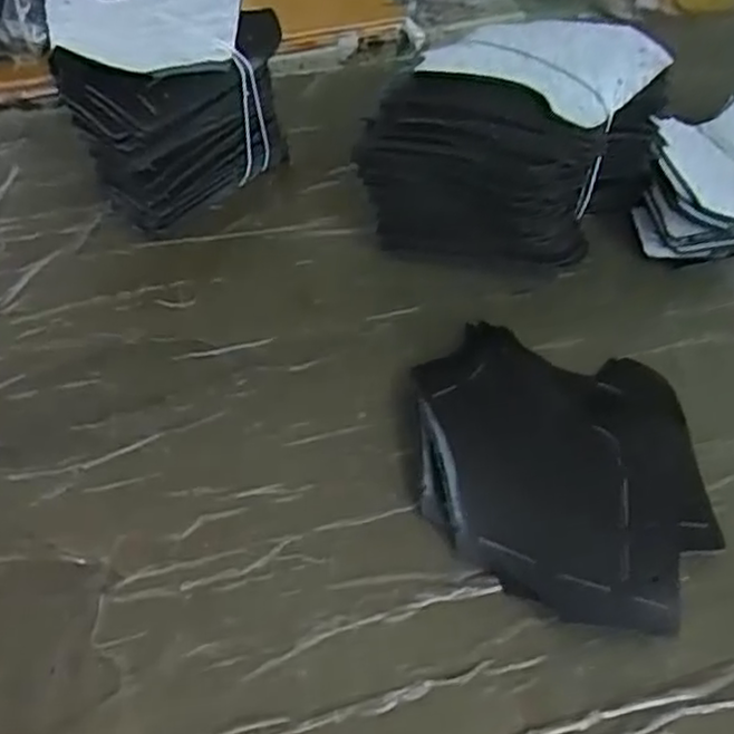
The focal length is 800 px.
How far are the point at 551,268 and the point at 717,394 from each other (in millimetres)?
107

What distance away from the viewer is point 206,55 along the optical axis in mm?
412

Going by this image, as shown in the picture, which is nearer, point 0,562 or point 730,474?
point 0,562

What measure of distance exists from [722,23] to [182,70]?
1.494 feet

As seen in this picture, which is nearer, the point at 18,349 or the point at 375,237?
the point at 18,349

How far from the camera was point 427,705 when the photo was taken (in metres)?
0.298

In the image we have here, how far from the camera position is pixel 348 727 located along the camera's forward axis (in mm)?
292

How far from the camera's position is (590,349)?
41.7cm

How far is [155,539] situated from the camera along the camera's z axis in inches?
13.17

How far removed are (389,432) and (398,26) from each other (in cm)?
39.0

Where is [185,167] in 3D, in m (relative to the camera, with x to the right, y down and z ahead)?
(-0.098, -0.107, 0.429)

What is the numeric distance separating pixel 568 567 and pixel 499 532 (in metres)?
0.030

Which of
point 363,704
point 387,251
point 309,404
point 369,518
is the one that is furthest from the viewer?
point 387,251

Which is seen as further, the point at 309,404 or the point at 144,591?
the point at 309,404

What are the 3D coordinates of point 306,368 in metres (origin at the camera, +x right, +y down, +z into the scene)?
(-0.030, 0.001, 0.398)

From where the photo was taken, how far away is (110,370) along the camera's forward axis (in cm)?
39.0

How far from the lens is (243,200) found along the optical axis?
0.482 metres

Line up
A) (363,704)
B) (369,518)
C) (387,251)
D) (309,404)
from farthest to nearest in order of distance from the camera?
1. (387,251)
2. (309,404)
3. (369,518)
4. (363,704)

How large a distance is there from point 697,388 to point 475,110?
0.177 m

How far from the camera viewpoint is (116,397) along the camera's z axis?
1.248 ft

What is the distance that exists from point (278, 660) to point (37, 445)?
0.492 ft

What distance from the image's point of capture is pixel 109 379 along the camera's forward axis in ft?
1.268

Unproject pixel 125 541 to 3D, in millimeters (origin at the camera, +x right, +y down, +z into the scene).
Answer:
(-101, 73, 333)
